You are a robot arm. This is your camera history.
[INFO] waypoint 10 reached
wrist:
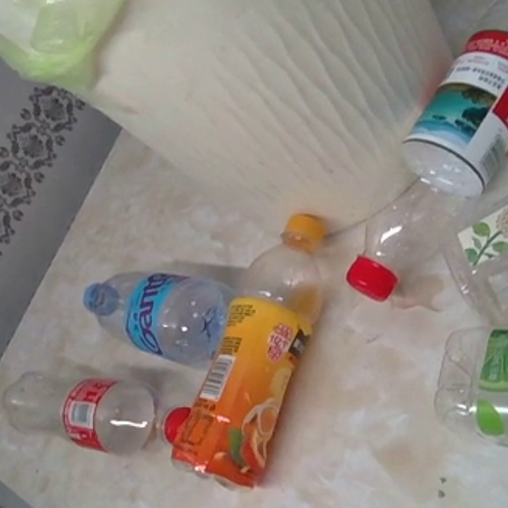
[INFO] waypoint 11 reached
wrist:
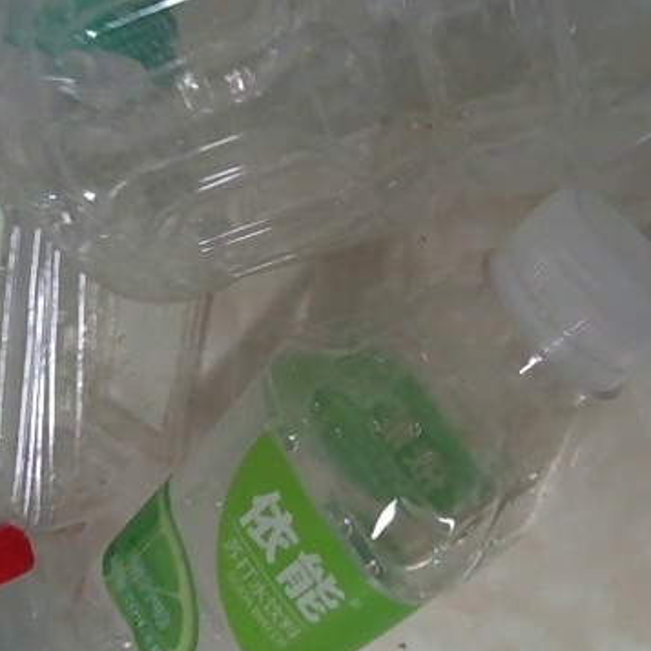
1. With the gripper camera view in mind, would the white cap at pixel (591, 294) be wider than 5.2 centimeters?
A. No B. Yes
A
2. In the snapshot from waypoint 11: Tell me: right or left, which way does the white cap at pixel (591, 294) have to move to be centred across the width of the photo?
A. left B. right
A
